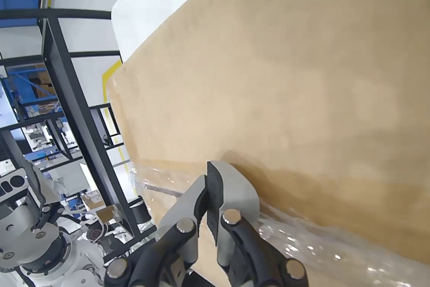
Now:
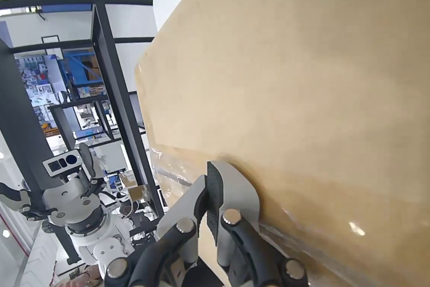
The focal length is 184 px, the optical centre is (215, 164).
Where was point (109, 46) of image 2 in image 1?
[64, 61]
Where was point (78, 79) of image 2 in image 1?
[25, 98]
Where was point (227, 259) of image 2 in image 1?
on the gripper
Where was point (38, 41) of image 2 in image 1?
out of view
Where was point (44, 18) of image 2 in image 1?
out of view
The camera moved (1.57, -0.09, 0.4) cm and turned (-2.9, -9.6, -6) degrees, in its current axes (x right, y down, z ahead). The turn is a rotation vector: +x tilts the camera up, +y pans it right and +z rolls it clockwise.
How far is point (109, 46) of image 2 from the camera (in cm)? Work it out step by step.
In image 1: (64, 61)
Lens distortion: too large to triangulate
Depth ≈ 53.8 cm
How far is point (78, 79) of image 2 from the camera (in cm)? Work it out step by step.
In image 1: (25, 98)
Lens distortion: too large to triangulate
Depth ≈ 292.3 cm
